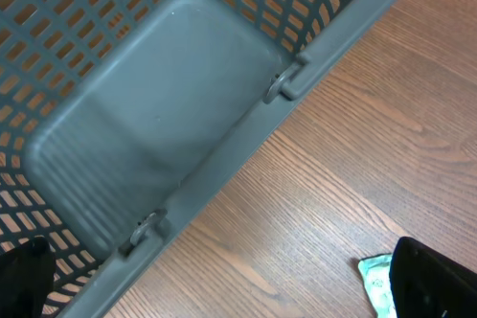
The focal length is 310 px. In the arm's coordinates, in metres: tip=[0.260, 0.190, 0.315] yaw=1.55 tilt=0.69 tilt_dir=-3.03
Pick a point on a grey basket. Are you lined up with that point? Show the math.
Grey basket: pixel (177, 57)
Spot straight below the gripper: (232, 228)
Gap right in the image ≈ -0.075 m
Gap up in the image ≈ 0.236 m
Image right, in the arm's axes = (cos(yaw), sin(yaw)) = (cos(1.55), sin(1.55)) = (0.021, 1.000)
Image up, in the arm's axes = (-sin(yaw), cos(yaw)) = (-1.000, 0.021)
Move = gap right × image right + gap up × image up = -0.075 × (0.021, 1.000) + 0.236 × (-1.000, 0.021) = (-0.238, -0.070) m
Goal = tip + move = (0.260, 0.190) + (-0.238, -0.070) = (0.022, 0.120) m
Distance to move = √((-0.238)² + (-0.070)²) = 0.248 m
Lined up (within 0.02 m)? 0.248 ≥ 0.02, so no
